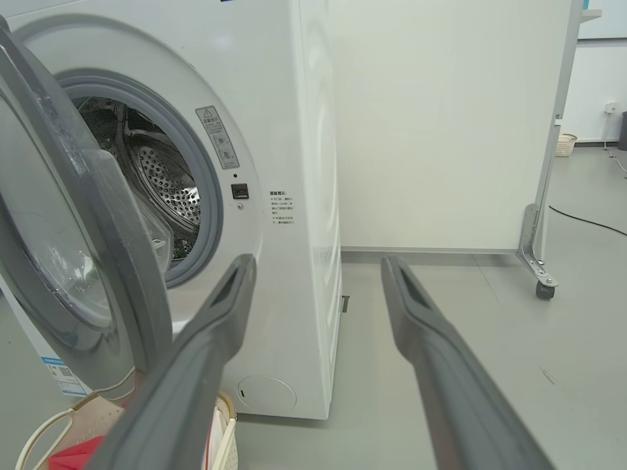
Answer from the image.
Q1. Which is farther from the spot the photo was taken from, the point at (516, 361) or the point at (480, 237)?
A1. The point at (480, 237).

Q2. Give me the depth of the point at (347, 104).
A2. 954 millimetres.

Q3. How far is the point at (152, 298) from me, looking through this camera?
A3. 258 millimetres.

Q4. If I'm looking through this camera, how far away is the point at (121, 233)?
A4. 232 millimetres.

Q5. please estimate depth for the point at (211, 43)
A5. 353 millimetres.

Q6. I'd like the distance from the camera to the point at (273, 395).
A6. 572 millimetres.

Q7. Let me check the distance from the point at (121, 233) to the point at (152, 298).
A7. 60 millimetres.

